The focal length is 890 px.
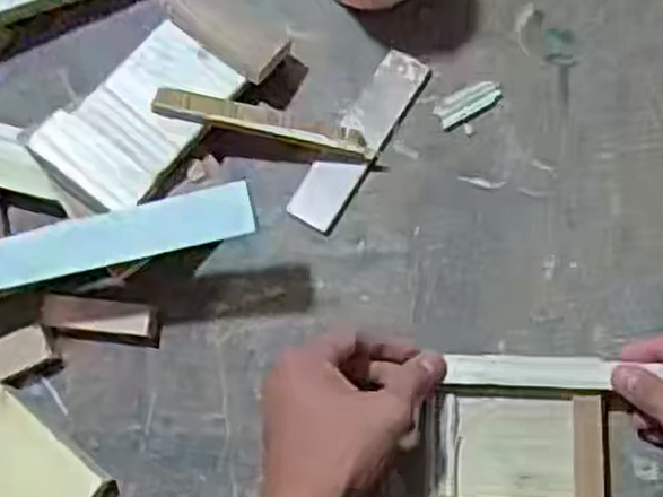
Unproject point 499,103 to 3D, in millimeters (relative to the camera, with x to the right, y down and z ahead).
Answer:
(113, -98, 600)

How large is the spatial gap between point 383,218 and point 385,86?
90 mm

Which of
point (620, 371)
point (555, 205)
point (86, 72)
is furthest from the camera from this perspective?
point (86, 72)

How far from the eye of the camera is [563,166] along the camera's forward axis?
1.937ft

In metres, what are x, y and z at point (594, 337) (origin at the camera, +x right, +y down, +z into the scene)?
(0.168, 0.057, 0.566)

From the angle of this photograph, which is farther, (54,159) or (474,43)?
(474,43)

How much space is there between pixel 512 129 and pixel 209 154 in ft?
0.665

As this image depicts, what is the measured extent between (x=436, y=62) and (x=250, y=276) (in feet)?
0.630

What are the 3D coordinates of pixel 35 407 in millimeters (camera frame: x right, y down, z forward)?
(-194, 104, 594)

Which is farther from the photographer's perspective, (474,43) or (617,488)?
(474,43)

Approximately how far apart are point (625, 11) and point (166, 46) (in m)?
0.312

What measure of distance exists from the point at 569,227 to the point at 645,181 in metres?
0.059

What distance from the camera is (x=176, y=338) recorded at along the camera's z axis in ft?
1.977

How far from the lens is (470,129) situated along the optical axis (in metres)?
0.596

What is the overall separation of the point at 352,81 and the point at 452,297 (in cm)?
16.7

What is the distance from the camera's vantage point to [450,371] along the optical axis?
553mm

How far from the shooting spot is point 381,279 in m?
0.586

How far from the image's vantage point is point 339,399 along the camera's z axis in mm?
497

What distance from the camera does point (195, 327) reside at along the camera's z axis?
1.981 ft

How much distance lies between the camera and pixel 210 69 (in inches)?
23.37

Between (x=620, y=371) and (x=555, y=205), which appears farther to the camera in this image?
(x=555, y=205)

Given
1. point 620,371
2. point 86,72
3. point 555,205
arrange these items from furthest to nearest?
point 86,72
point 555,205
point 620,371

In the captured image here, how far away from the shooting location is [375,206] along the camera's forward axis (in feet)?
1.950
